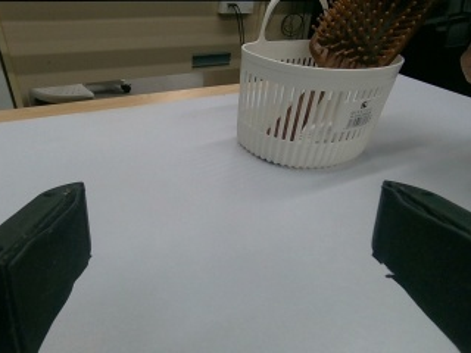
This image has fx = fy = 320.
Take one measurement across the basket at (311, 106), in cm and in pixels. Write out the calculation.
True size ≈ 13.9 cm
Edge pixels: (242, 67), (373, 126)
Size in the image = √((373 - 242)² + (126 - 67)²) = 144 px
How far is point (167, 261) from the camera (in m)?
0.214
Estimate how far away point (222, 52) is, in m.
1.576
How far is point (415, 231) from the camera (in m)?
0.075
